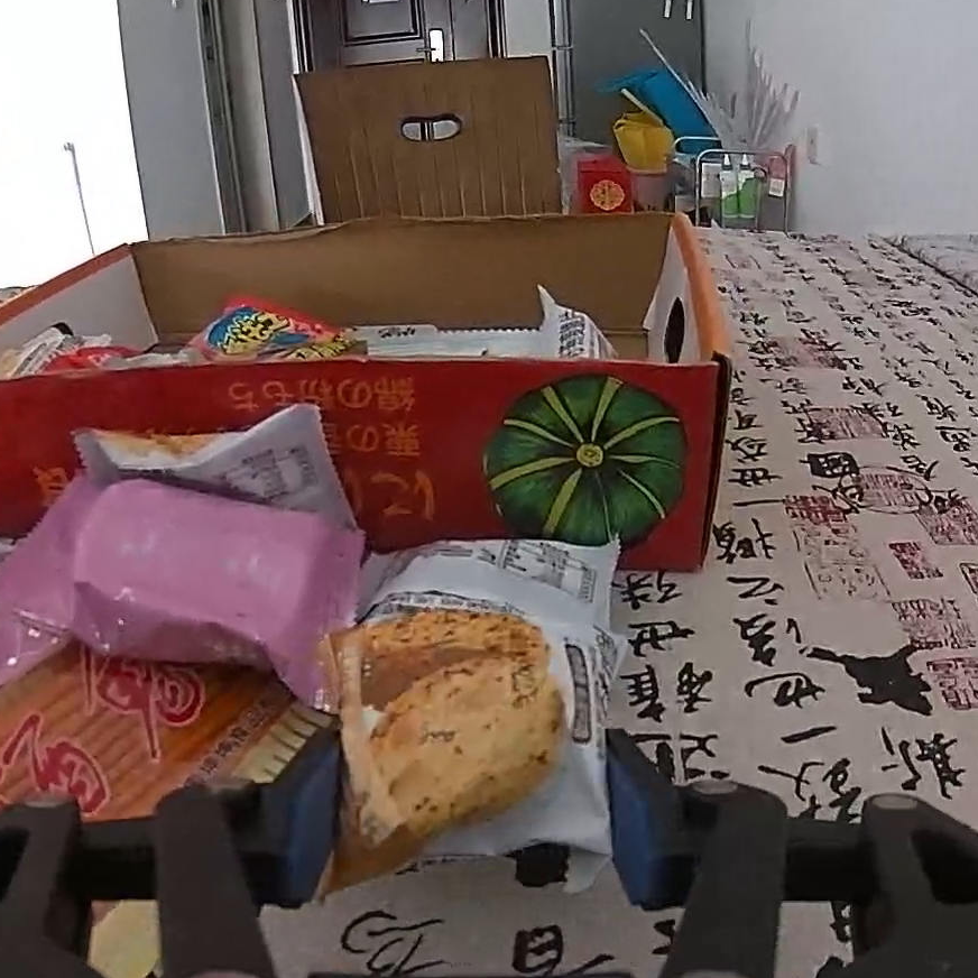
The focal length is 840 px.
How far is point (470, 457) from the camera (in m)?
0.242
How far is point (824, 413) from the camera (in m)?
0.350
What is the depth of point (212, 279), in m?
0.457
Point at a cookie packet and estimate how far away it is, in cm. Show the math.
Pixel: (471, 681)
Opposite edges: (337, 714), (604, 715)
Apparent span = √((604 - 337)² + (715 - 714)²) = 267 px
Physical span ≈ 4.5 cm
Distance = focal length × physical span / apparent span = 840 × 4.5 / 267 = 14.2 cm
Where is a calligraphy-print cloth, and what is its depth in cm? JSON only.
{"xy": [970, 590], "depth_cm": 23.4}
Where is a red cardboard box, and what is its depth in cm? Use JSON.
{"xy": [441, 448], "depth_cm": 24.2}
